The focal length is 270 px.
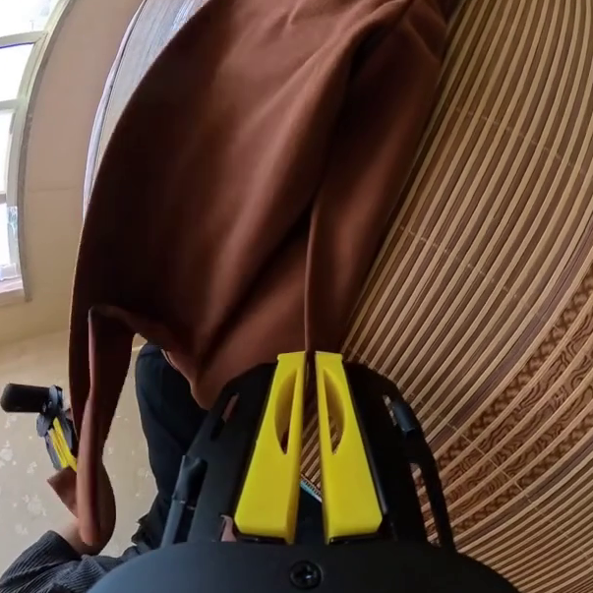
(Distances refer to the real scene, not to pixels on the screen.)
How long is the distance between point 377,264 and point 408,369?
0.234 feet

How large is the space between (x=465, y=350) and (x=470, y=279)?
0.041 metres

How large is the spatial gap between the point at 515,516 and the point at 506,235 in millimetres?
179

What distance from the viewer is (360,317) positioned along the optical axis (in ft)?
0.610

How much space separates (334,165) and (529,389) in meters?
0.175

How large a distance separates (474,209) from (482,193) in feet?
0.037

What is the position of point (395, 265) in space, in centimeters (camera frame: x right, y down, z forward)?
(6.2, -2.2, 16.8)

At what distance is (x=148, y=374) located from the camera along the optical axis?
0.588 m

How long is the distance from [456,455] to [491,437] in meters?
0.027

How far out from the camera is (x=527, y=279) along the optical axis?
0.387 ft

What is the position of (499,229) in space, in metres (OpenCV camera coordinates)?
(0.110, -0.043, 0.127)

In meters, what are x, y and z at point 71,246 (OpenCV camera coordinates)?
(-1.207, -0.345, 1.207)

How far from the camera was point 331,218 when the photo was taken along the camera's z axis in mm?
169

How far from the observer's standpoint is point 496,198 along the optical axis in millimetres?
127

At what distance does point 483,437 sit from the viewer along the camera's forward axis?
0.129 m

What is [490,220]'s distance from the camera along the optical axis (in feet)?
0.426

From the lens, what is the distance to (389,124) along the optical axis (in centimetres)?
14.3

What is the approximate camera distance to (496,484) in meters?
0.118
